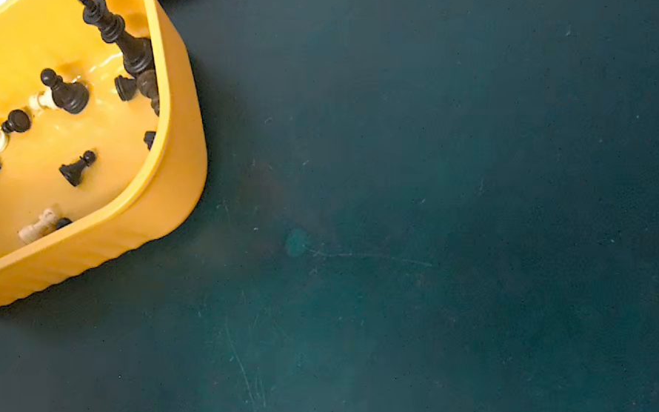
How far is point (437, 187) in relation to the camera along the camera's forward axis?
270mm

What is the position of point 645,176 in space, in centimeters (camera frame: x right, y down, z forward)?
(12.9, -0.8, 25.0)

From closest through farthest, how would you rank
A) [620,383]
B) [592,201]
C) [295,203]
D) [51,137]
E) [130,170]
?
[620,383], [592,201], [295,203], [130,170], [51,137]

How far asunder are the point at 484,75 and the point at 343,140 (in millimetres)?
73

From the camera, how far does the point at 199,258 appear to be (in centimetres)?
28.8

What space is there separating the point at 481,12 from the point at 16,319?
332 mm

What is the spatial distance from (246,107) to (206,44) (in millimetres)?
59

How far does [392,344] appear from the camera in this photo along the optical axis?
24.6cm

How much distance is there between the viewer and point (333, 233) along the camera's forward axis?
0.897ft

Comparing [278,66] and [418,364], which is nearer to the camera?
[418,364]

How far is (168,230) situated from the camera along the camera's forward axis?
283 mm

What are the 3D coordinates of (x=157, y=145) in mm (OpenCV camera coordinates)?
(-86, -28, 244)

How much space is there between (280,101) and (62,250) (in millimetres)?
150

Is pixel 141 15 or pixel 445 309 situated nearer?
pixel 445 309

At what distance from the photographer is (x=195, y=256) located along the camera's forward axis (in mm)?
289

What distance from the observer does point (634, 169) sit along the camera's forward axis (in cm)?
25.2

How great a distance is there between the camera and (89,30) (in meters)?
0.33

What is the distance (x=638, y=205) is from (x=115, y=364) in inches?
10.67

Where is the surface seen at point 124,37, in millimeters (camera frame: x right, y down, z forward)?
(-129, -97, 309)

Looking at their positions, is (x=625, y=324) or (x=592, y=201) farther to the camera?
(x=592, y=201)

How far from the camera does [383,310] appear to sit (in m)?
0.25

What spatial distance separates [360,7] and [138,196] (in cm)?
16.7

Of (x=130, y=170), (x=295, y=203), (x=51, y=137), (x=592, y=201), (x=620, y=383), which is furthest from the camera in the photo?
(x=51, y=137)
